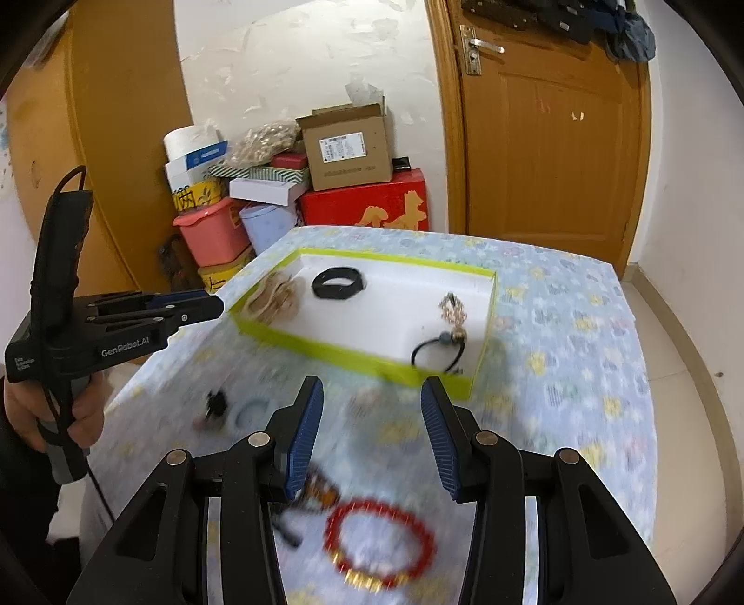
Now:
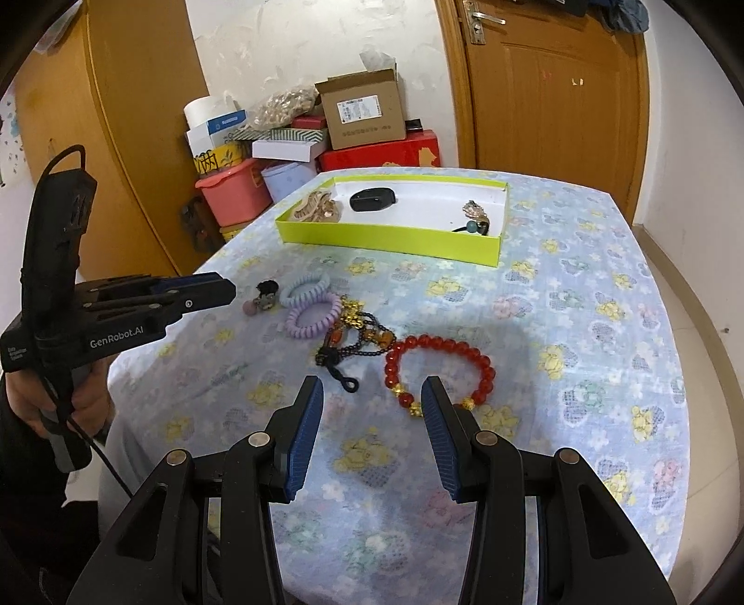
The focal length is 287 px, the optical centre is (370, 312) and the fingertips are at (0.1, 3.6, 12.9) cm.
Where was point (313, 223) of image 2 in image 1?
[264, 325]
